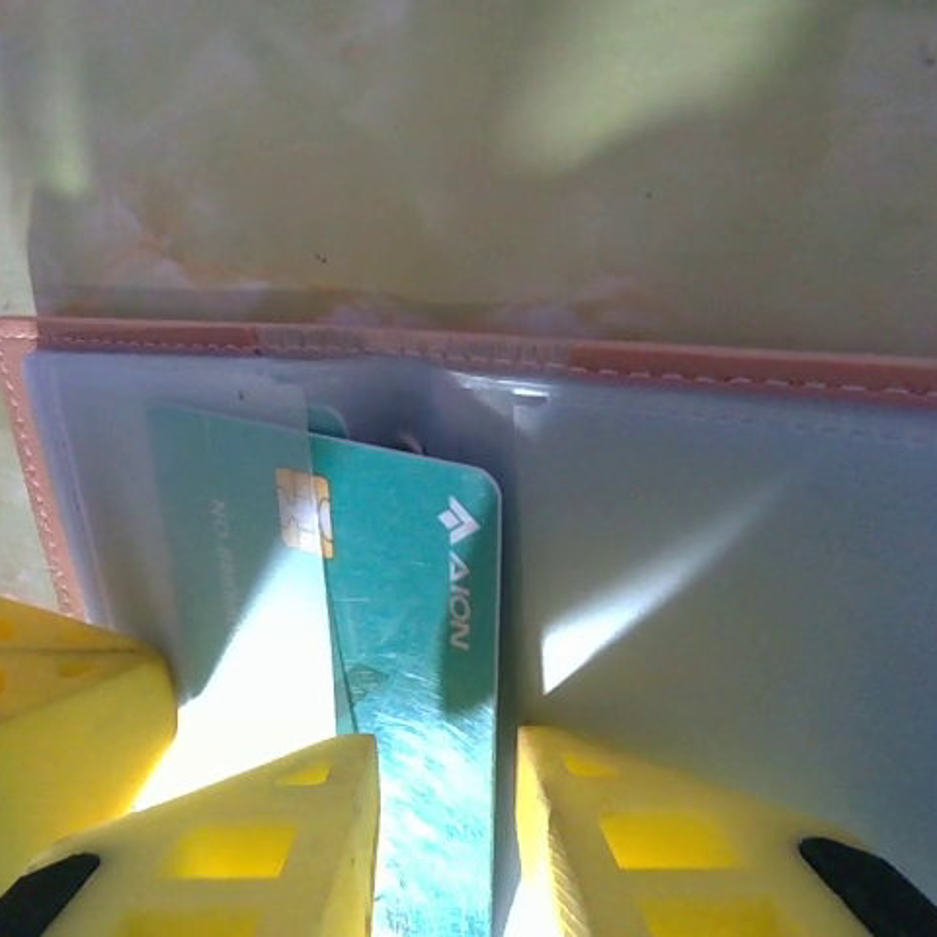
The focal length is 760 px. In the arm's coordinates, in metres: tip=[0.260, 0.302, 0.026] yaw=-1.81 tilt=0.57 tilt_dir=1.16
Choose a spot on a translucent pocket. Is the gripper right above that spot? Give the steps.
Translucent pocket: pixel (221, 528)
Going straight down, the gripper lands at: (457, 755)
Gap right in the image ≈ -0.036 m
Gap up in the image ≈ 0.024 m
Image right, in the arm's axes = (cos(yaw), sin(yaw)) = (cos(-1.81), sin(-1.81)) = (-0.237, -0.972)
Image up, in the arm's axes = (-sin(yaw), cos(yaw)) = (0.972, -0.237)
Move = gap right × image right + gap up × image up = -0.036 × (-0.237, -0.972) + 0.024 × (0.972, -0.237) = (0.032, 0.029) m
Goal = tip + move = (0.260, 0.302) + (0.032, 0.029) = (0.292, 0.331) m
Length of the move = √(0.032² + 0.029²) = 0.043 m
Lined up (within 0.02 m)? 0.043 ≥ 0.02, so no
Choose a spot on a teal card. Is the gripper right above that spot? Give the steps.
Teal card: pixel (420, 586)
Going straight down, the gripper lands at: (457, 755)
Gap right in the image ≈ -0.004 m
Gap up in the image ≈ 0.024 m
Image right, in the arm's axes = (cos(yaw), sin(yaw)) = (cos(-1.81), sin(-1.81)) = (-0.237, -0.972)
Image up, in the arm's axes = (-sin(yaw), cos(yaw)) = (0.972, -0.237)
Move = gap right × image right + gap up × image up = -0.004 × (-0.237, -0.972) + 0.024 × (0.972, -0.237) = (0.024, -0.002) m
Goal = tip + move = (0.260, 0.302) + (0.024, -0.002) = (0.284, 0.300) m
Length of the move = √(0.024² + (-0.002)²) = 0.024 m
Lined up (within 0.02 m)? 0.024 ≥ 0.02, so no
